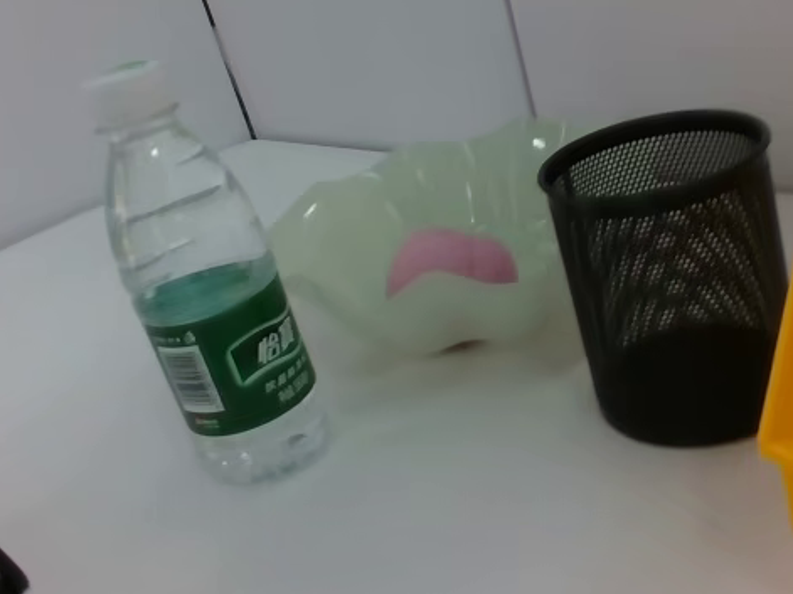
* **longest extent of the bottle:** 178 mm
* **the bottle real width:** 57 mm
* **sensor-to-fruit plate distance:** 477 mm
